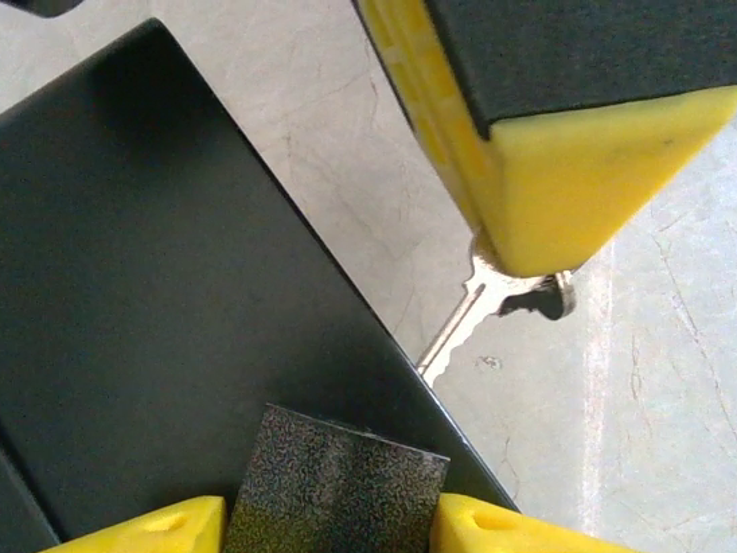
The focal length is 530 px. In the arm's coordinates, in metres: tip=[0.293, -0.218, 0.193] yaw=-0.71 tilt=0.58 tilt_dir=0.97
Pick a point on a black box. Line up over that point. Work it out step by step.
Black box: at (104, 296)
Spot straight below the gripper: (329, 524)
Gap right in the picture ~ -0.042 m
Gap up in the picture ~ 0.041 m
Picture right, in the arm's axes = (cos(yaw), sin(yaw)) = (cos(-0.71), sin(-0.71)) = (0.758, -0.652)
Picture up, in the arm's axes = (-sin(yaw), cos(yaw)) = (0.652, 0.758)
Move = gap right * picture right + gap up * picture up = -0.042 * (0.758, -0.652) + 0.041 * (0.652, 0.758) = (-0.005, 0.058) m
Goal = tip + move = (0.293, -0.218) + (-0.005, 0.058) = (0.288, -0.160) m
Distance to move = sqrt((-0.005)**2 + 0.058**2) = 0.058 m
Lined up already (within 0.02 m)? 0.058 >= 0.02, so no
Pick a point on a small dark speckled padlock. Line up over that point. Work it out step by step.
Small dark speckled padlock: at (335, 509)
Spot straight below the gripper: (329, 524)
Gap right in the picture ~ 0.002 m
Gap up in the picture ~ 0.006 m
Picture right, in the arm's axes = (cos(yaw), sin(yaw)) = (cos(-0.71), sin(-0.71)) = (0.758, -0.652)
Picture up, in the arm's axes = (-sin(yaw), cos(yaw)) = (0.652, 0.758)
Move = gap right * picture right + gap up * picture up = 0.002 * (0.758, -0.652) + 0.006 * (0.652, 0.758) = (0.005, 0.003) m
Goal = tip + move = (0.293, -0.218) + (0.005, 0.003) = (0.298, -0.215) m
Distance to move = sqrt(0.005**2 + 0.003**2) = 0.006 m
Lined up already (within 0.02 m)? 0.006 < 0.02, so yes
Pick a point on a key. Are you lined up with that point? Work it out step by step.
Key: at (467, 316)
Spot straight below the gripper: (329, 524)
Gap right in the picture ~ 0.027 m
Gap up in the picture ~ 0.038 m
Picture right, in the arm's axes = (cos(yaw), sin(yaw)) = (cos(-0.71), sin(-0.71)) = (0.758, -0.652)
Picture up, in the arm's axes = (-sin(yaw), cos(yaw)) = (0.652, 0.758)
Move = gap right * picture right + gap up * picture up = 0.027 * (0.758, -0.652) + 0.038 * (0.652, 0.758) = (0.045, 0.011) m
Goal = tip + move = (0.293, -0.218) + (0.045, 0.011) = (0.338, -0.207) m
Distance to move = sqrt(0.045**2 + 0.011**2) = 0.046 m
Lined up (within 0.02 m)? 0.046 >= 0.02, so no
